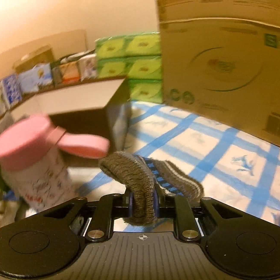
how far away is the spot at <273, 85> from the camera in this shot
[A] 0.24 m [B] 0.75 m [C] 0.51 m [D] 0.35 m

A

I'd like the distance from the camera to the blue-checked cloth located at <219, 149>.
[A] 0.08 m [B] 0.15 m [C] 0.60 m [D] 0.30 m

D

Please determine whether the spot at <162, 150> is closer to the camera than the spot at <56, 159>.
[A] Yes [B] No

B

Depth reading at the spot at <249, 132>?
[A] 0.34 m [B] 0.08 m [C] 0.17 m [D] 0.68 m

A

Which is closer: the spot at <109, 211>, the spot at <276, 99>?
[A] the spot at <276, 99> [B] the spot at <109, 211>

B

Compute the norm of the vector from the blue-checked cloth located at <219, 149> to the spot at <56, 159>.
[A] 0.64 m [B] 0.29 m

B

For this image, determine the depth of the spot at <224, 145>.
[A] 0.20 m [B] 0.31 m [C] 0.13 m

B

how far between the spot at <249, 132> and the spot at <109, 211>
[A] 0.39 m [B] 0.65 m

A

